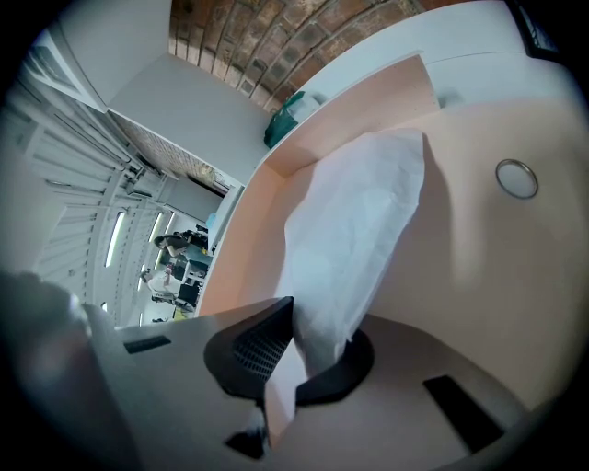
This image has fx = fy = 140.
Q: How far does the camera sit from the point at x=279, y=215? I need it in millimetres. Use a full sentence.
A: From the lens, the point at x=279, y=215 is about 160 millimetres away.
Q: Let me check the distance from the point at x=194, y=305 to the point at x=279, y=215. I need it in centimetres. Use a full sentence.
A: The vector from the point at x=194, y=305 to the point at x=279, y=215 has a length of 351.0 centimetres.
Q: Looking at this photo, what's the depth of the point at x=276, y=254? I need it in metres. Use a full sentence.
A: The range from the camera to the point at x=276, y=254 is 0.146 metres.
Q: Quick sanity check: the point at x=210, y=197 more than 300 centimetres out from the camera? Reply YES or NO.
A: NO
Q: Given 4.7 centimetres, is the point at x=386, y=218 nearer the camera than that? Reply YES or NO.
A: NO
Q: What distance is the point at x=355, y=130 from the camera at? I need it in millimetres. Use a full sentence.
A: The distance from the camera to the point at x=355, y=130 is 113 millimetres.
